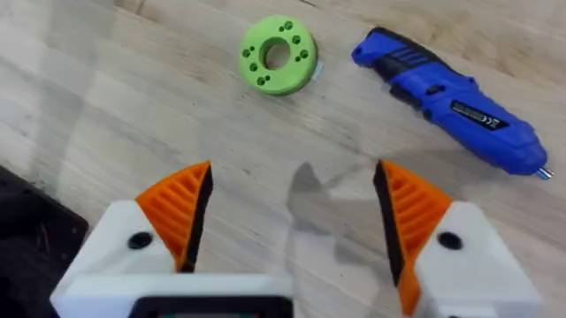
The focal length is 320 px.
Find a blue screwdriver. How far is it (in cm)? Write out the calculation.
Pixel: (451, 100)
Edges: (441, 127), (475, 81)
Apparent span = √((475 − 441)² + (127 − 81)²) = 57 px
Actual span ≈ 5.3 cm
Distance from the camera = focal length × actual span / apparent span = 320 × 5.3 / 57 = 29.8 cm
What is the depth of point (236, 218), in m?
0.398
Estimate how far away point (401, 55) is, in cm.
31.6
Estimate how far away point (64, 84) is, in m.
0.464
